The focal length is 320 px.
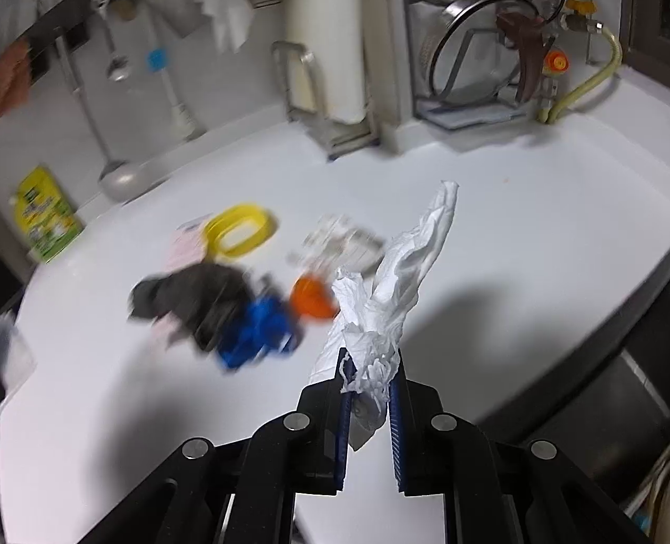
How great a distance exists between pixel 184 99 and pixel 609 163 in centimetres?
71.7

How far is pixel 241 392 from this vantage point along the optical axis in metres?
0.232

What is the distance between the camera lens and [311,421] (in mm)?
76

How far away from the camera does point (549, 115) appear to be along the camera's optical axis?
0.418 metres

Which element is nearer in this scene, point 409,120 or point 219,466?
point 219,466

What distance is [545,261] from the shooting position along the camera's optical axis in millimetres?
254

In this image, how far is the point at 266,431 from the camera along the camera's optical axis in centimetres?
7.3

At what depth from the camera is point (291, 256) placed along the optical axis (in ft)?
1.050

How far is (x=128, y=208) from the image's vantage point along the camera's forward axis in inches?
19.81

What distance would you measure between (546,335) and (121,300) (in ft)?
1.471

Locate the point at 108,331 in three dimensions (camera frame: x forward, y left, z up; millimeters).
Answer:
(307, 269, -65)

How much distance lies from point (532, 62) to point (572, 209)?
0.571 feet

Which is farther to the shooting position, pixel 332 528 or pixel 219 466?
pixel 332 528

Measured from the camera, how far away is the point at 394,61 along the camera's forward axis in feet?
1.091

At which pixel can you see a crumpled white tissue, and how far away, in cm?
[398,275], 11.1 cm

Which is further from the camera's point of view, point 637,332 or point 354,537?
point 637,332

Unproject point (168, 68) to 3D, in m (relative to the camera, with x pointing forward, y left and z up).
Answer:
(0.425, 0.298, 0.353)

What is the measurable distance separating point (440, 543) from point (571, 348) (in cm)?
17.2
